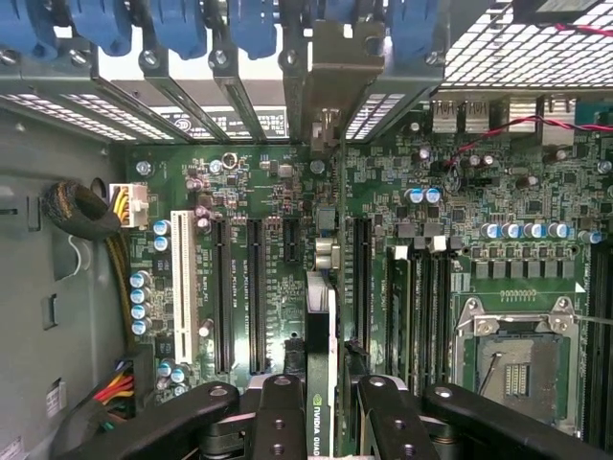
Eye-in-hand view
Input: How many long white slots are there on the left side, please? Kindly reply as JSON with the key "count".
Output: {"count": 1}
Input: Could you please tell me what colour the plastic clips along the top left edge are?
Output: The plastic clips are blue.
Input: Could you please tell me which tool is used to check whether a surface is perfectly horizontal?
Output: A spirit level
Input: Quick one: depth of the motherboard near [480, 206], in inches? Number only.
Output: 8.7
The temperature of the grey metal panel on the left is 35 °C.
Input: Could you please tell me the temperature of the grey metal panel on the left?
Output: 35 °C
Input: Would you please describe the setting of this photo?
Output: Inside an open computer case
